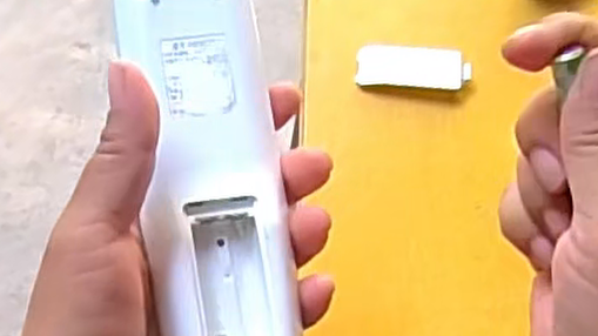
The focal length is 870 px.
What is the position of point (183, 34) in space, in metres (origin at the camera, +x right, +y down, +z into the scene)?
(-0.041, -0.048, 0.310)

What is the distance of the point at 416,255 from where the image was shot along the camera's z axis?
46.4cm

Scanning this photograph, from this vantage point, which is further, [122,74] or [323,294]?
[323,294]

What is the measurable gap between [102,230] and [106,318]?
0.027m

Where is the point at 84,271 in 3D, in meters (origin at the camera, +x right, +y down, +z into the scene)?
(-0.065, 0.031, 0.256)

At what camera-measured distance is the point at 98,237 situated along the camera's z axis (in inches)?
10.25

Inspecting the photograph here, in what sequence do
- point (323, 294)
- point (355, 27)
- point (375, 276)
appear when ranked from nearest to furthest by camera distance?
point (323, 294) < point (375, 276) < point (355, 27)

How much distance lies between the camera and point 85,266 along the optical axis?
0.257 m

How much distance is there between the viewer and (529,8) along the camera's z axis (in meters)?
0.539

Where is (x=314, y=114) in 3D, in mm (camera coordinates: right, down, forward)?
(8, -30, 498)

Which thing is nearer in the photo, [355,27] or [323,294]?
[323,294]

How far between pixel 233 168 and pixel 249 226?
21 millimetres

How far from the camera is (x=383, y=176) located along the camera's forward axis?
0.483m

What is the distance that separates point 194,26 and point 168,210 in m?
0.069

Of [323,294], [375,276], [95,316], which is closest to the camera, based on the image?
[95,316]

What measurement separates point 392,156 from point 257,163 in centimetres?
19.6

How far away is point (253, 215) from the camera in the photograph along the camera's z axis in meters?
0.296

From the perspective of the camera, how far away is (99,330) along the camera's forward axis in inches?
10.19

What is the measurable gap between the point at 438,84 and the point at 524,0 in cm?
8.6

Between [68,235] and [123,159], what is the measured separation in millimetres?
29

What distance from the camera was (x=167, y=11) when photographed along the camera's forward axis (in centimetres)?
31.1

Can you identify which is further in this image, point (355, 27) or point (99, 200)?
point (355, 27)

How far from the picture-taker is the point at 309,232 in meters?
0.304
